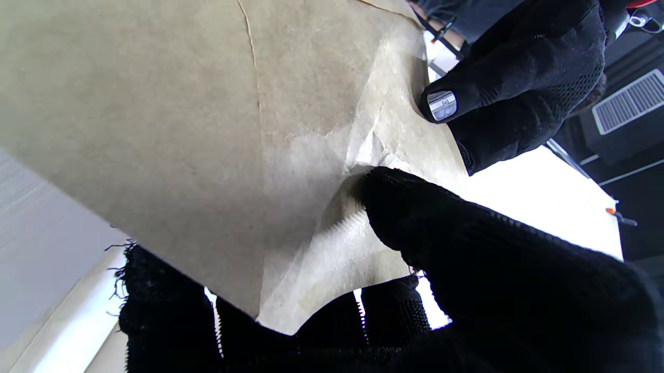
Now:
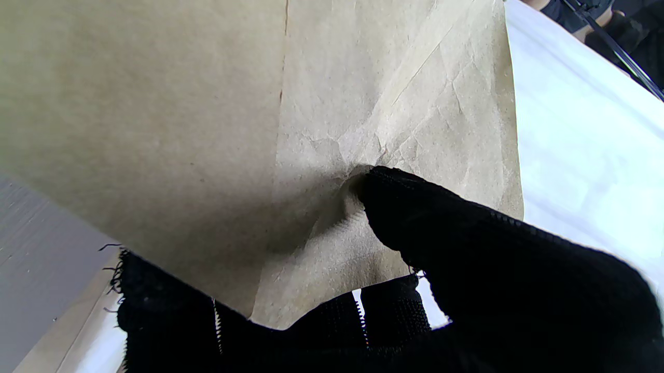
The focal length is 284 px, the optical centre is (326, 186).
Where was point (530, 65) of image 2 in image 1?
hidden
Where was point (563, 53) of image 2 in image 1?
hidden
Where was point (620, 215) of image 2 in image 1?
hidden
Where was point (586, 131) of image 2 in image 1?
[522, 199]
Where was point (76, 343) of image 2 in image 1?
out of view
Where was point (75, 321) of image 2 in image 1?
out of view
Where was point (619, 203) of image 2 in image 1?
hidden
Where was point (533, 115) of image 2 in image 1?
[476, 184]
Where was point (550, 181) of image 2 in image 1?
hidden
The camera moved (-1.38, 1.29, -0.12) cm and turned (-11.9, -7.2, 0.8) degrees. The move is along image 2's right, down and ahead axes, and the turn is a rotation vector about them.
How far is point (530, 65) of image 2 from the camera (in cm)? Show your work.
In image 1: hidden, so can't triangulate
Estimated depth: about 77.5 cm
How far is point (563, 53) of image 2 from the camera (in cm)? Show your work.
In image 1: hidden, so can't triangulate
Estimated depth: about 82.6 cm
